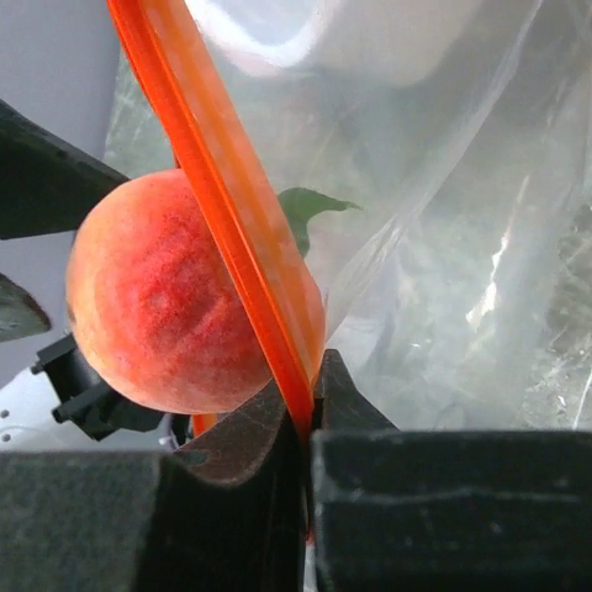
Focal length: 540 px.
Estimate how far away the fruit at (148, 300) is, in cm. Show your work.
Physical span ≈ 6.1 cm
Edge pixels: (104, 198), (198, 413)
Span in the image = √((198 − 104)² + (413 − 198)²) = 235 px
Depth = focal length × physical span ÷ span in the image = 540 × 6.1 ÷ 235 = 14.0 cm
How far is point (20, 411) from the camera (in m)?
0.39
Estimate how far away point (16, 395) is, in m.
0.39
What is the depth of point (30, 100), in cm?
57.2
